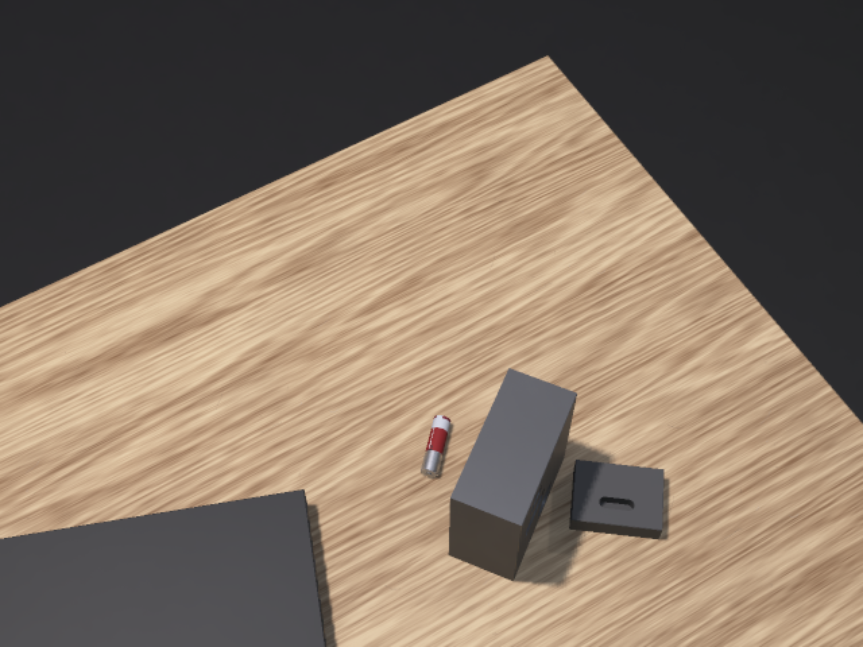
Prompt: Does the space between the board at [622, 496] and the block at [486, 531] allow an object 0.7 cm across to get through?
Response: yes

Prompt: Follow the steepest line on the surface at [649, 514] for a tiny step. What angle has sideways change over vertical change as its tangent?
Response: approx. 90°

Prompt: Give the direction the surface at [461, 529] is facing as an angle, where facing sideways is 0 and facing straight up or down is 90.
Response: approx. 0°

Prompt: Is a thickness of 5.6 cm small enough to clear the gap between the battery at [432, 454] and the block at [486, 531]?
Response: no

